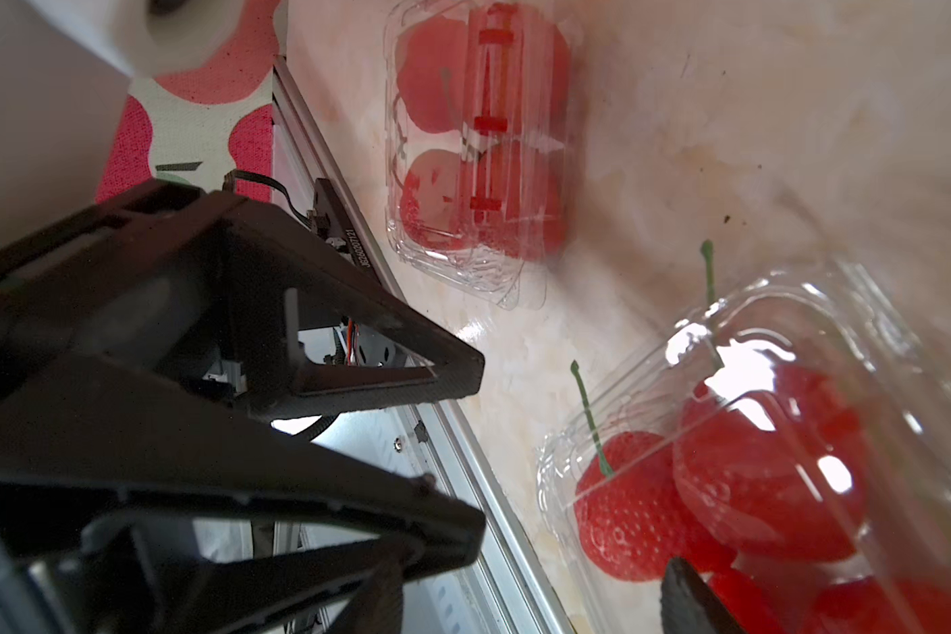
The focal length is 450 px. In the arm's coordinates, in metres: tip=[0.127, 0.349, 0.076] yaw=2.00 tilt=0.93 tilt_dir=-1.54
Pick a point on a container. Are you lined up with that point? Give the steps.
Container: at (481, 46)
Going straight down, the gripper lands at: (643, 526)
Gap right in the image: about -0.063 m
Gap up in the image: about 0.128 m
Image right, in the arm's axes = (cos(yaw), sin(yaw)) = (cos(2.00), sin(2.00)) = (-0.416, 0.909)
Image up, in the arm's axes = (-sin(yaw), cos(yaw)) = (-0.909, -0.416)
Move = gap right * image right + gap up * image up = -0.063 * (-0.416, 0.909) + 0.128 * (-0.909, -0.416) = (-0.090, -0.111) m
New position = tip + move = (0.127, 0.349) + (-0.090, -0.111) = (0.037, 0.238) m
Distance to move = sqrt((-0.090)^2 + (-0.111)^2) = 0.143 m
Lined up (within 0.02 m)? 0.143 >= 0.02, so no
